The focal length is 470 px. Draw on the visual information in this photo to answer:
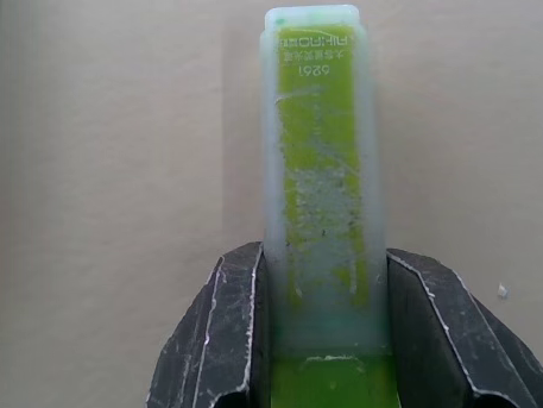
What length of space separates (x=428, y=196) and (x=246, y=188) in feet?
0.143

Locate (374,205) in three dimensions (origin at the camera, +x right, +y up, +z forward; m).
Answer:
(0.020, 0.000, 0.090)

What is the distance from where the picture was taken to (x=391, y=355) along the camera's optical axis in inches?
3.35

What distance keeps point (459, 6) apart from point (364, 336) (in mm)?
95

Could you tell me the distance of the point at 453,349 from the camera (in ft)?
0.205

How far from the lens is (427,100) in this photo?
0.118 metres

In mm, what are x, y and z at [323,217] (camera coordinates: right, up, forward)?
(10, -2, 88)

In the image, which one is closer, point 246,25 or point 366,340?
point 366,340

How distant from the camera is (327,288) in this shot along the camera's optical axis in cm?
8.6

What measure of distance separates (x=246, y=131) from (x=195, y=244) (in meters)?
0.030

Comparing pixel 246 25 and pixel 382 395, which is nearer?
pixel 382 395

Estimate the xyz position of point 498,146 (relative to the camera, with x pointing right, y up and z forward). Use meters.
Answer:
(0.057, 0.014, 0.115)

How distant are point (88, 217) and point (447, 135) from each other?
89 millimetres

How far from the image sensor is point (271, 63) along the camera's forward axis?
3.86 inches

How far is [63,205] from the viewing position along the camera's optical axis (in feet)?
0.362

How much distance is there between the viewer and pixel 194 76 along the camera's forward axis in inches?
4.72

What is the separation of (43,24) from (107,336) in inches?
3.21

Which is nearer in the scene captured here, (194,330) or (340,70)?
(194,330)

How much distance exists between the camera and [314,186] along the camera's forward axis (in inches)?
3.61

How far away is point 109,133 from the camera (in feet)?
0.379

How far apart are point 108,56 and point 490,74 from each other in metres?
0.099
